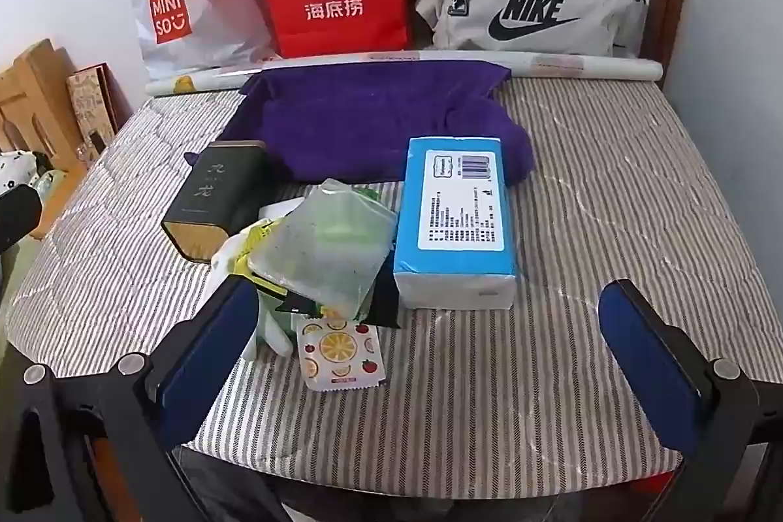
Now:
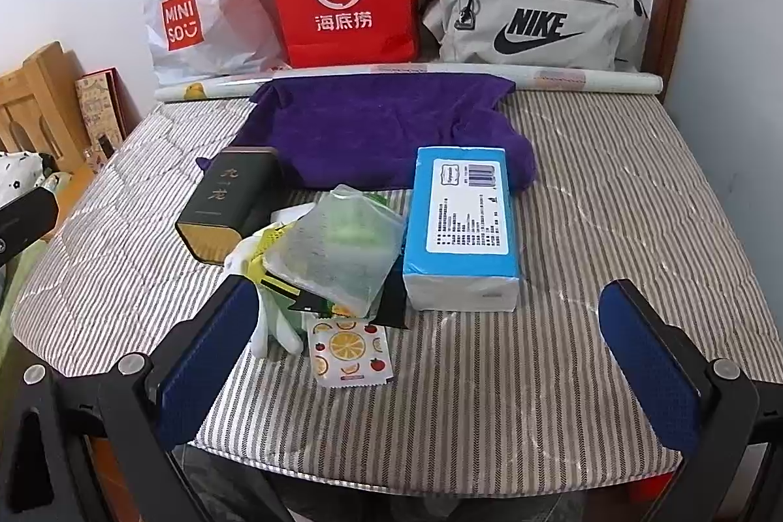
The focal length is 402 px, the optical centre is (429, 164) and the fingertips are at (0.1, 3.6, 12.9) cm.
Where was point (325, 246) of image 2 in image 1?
[313, 245]
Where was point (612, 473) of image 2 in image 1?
[612, 475]
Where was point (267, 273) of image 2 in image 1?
[253, 273]
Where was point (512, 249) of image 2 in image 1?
[508, 244]
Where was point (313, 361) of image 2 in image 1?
[303, 364]
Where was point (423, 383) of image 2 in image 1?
[417, 384]
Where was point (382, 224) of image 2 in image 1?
[372, 220]
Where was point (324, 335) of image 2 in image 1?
[314, 336]
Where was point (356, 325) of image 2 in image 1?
[347, 325]
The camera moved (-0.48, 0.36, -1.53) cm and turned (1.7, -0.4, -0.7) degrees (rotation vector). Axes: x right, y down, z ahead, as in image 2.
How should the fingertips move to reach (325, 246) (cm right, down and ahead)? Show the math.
Match in image 1: (313, 245)
Lens distortion: too large to triangulate
Estimated depth ≈ 29.6 cm
Right of the camera ≈ -8.0 cm
Down from the camera ≈ 6.3 cm
From the fingertips = (right, down, depth) - fingertips = (-8.0, 6.3, 29.6) - (0.1, 3.6, 12.9) = (-8.1, 2.7, 16.7) cm
Between the fingers? no
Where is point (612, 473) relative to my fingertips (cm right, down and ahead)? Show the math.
Match in image 1: (612, 475)
Lens distortion: too large to triangulate
Estimated depth ≈ 20.7 cm
Right of the camera ≈ 13.4 cm
Down from the camera ≈ 22.7 cm
From the fingertips = (right, down, depth) - fingertips = (13.4, 22.7, 20.7) - (0.1, 3.6, 12.9) = (13.3, 19.1, 7.8) cm
Between the fingers? no
